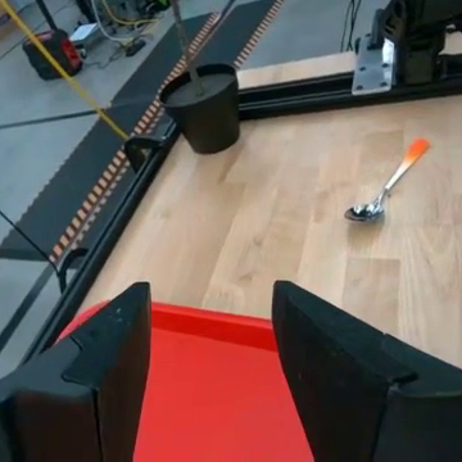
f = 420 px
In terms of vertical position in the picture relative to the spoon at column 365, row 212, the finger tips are further down.
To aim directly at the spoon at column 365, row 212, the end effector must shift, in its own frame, down.
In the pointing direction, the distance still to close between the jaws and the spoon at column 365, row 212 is 32.7 centimeters.
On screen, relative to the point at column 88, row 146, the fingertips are lower.
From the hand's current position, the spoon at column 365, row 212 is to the right.
